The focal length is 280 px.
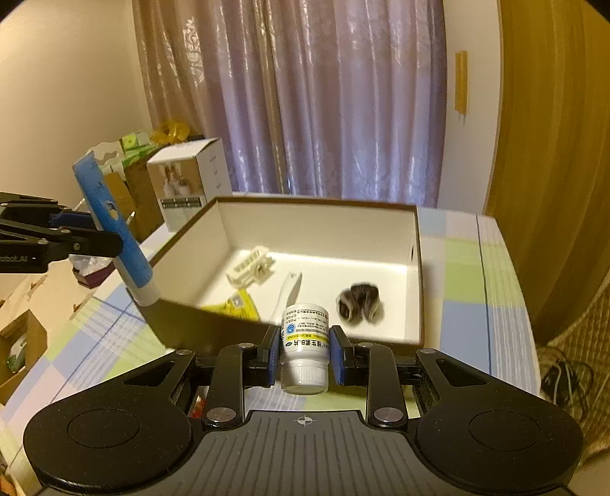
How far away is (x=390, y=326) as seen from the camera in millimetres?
374

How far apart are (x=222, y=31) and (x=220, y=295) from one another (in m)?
1.482

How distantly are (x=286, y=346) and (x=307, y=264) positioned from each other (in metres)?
0.369

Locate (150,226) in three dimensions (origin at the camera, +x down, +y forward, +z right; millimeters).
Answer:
(-176, 1211, -739)

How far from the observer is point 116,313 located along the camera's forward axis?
43.8 cm

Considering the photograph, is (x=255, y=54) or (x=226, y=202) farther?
(x=255, y=54)

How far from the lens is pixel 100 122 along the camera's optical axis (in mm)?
1329

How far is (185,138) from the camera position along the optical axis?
1.449 metres

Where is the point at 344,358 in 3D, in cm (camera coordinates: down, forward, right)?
(3.4, 9.8, 1.4)

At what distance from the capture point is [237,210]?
48.8 centimetres

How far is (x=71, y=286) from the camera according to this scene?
96.8cm

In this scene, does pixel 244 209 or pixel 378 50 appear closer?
pixel 244 209

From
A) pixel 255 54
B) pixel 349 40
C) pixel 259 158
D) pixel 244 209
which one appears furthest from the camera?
pixel 259 158

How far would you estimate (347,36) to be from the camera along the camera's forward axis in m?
1.036

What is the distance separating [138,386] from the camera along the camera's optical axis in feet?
0.200

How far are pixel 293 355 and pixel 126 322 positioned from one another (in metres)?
0.430

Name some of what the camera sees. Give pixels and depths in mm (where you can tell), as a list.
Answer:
- white open-top box [416, 267]
- small white pill bottle [305, 345]: 125 mm

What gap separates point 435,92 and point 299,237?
113.6cm
